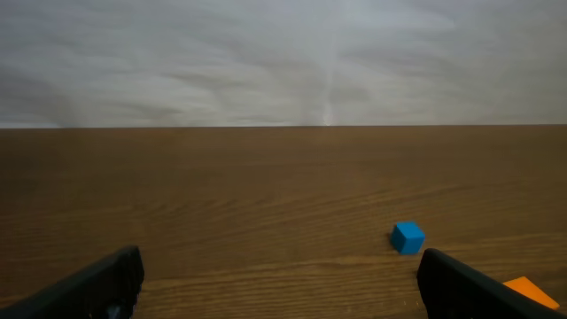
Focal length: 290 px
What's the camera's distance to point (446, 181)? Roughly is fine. 50 cm
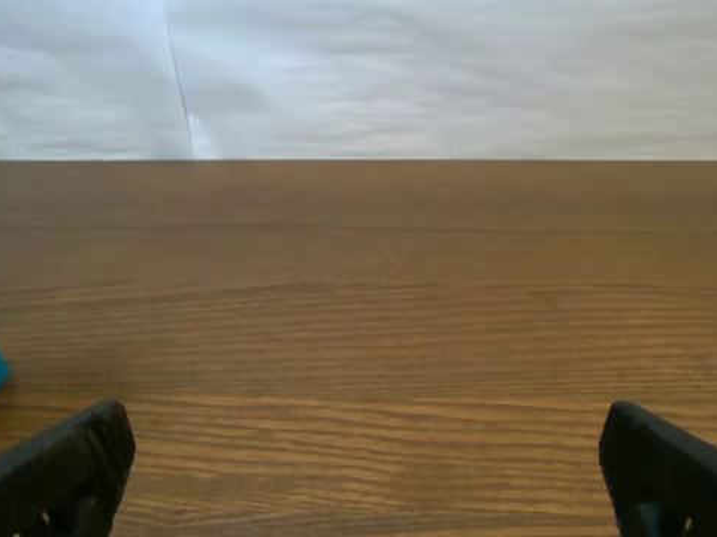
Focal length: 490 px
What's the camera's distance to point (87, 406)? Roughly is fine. 30 cm
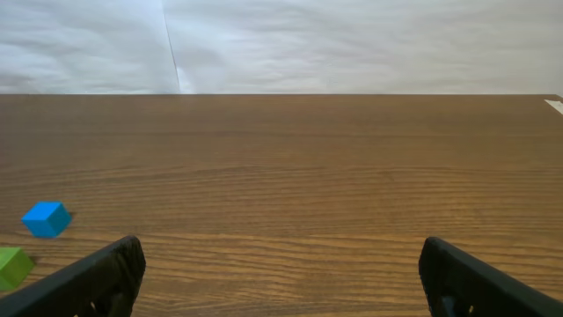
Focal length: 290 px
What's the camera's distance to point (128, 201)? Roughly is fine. 35 cm
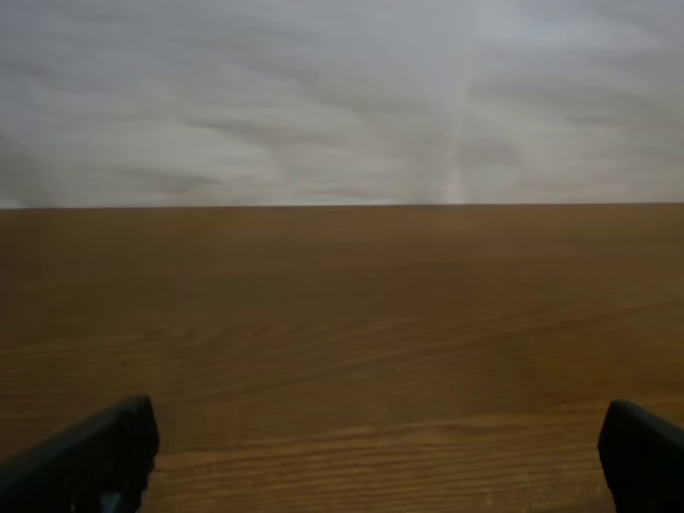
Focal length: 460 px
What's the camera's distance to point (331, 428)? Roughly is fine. 31 cm
